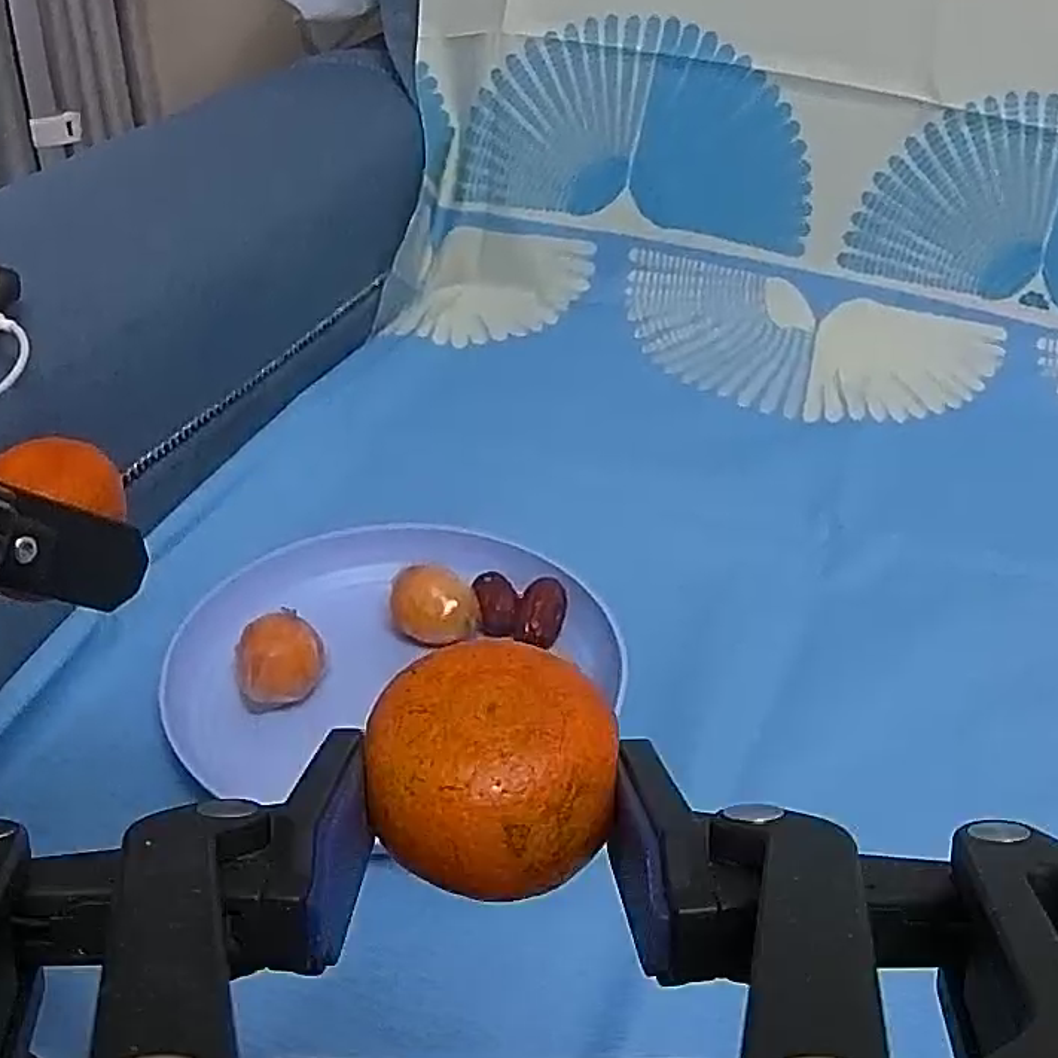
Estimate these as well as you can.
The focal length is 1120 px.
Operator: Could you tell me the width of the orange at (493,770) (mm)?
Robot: 30 mm
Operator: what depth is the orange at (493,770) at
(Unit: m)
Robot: 0.127 m
